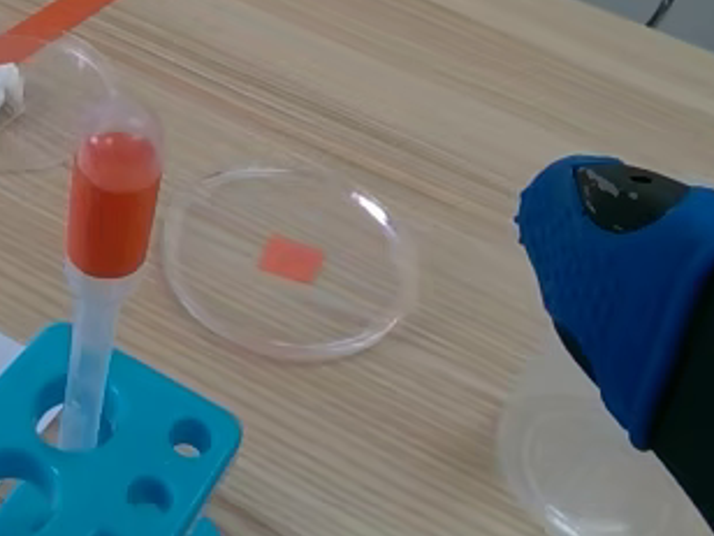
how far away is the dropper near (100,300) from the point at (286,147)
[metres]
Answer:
As the crow flies, the point at (286,147) to the dropper near (100,300) is 0.248 m.
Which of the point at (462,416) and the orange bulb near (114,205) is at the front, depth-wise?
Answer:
The point at (462,416) and the orange bulb near (114,205) differ in depth, and the closer of them is the orange bulb near (114,205).
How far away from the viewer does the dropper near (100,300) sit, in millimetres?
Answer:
In camera coordinates, the dropper near (100,300) has a depth of 141 mm.
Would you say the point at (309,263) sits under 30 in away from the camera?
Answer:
Yes.
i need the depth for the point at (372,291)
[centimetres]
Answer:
The camera sees the point at (372,291) at a depth of 33.6 cm.
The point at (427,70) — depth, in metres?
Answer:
From the lens, the point at (427,70) is about 0.452 m away.
